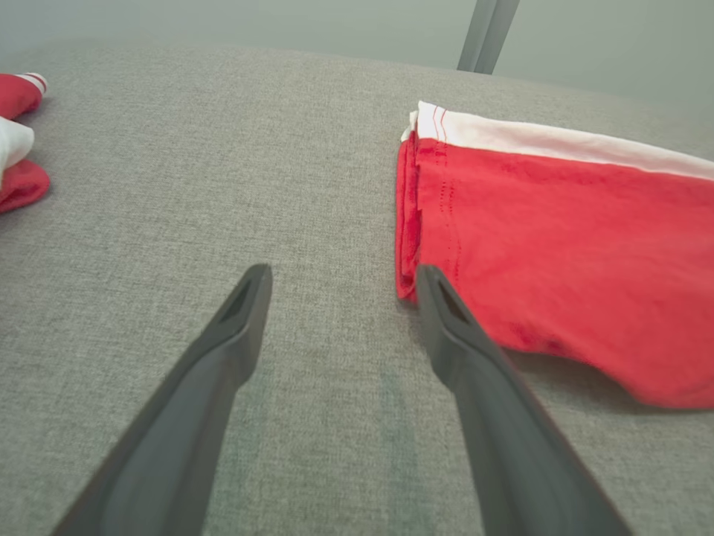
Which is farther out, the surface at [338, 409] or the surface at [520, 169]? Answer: Depth comparison of the surface at [338, 409] and the surface at [520, 169]: the farther is the surface at [520, 169].
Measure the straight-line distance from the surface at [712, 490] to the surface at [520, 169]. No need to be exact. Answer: The segment joining the surface at [712, 490] and the surface at [520, 169] has a length of 16 cm.
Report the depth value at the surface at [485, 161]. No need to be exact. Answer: From where the picture was taken, the surface at [485, 161] is about 20 cm away.
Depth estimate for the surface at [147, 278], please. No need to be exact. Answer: The surface at [147, 278] is at a depth of 15 cm.
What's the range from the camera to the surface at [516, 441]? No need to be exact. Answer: The camera is separated from the surface at [516, 441] by 6 cm.
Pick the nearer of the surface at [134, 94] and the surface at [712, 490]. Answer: Of the surface at [134, 94] and the surface at [712, 490], the lower depth value goes to the surface at [712, 490].
